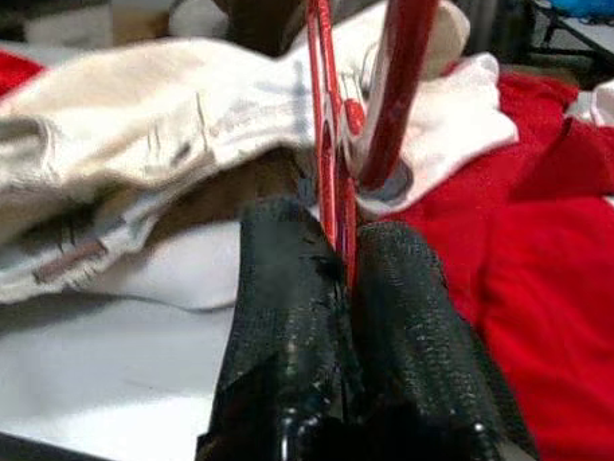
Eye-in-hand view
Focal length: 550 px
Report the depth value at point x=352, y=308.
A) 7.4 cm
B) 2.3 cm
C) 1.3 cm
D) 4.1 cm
A)
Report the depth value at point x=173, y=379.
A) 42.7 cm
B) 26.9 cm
B)
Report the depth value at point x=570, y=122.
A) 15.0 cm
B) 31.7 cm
B)
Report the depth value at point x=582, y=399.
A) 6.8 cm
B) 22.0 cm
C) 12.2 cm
B)
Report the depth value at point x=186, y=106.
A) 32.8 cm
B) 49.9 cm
A)
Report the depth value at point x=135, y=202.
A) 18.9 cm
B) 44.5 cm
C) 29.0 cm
C)
